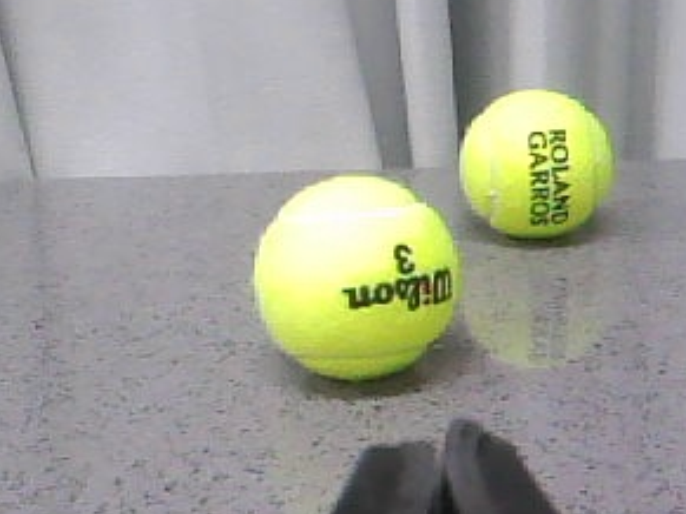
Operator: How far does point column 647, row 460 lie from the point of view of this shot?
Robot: 13.1 inches
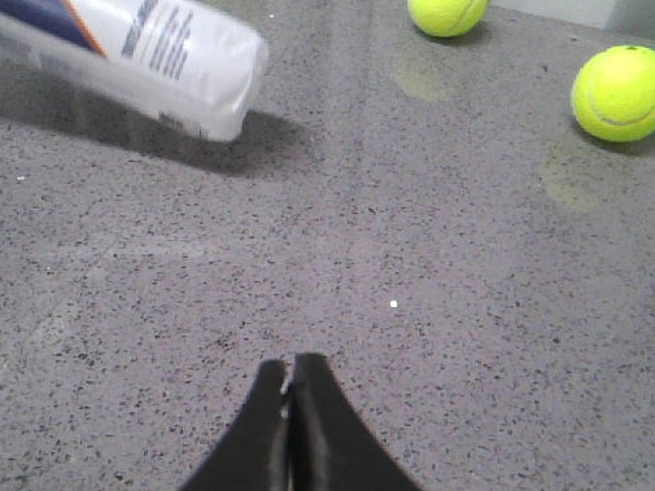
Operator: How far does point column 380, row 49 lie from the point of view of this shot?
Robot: 21.5 inches
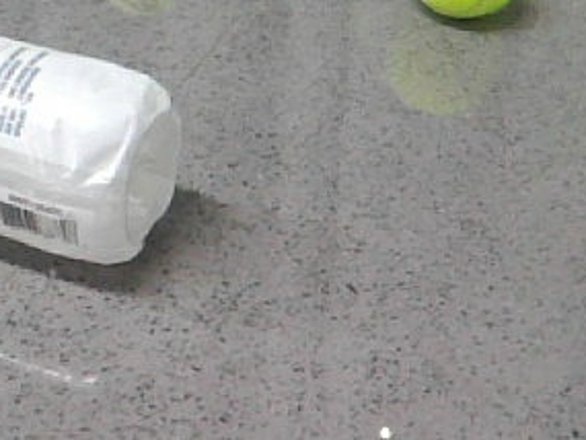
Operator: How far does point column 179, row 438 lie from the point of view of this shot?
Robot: 12.9 inches
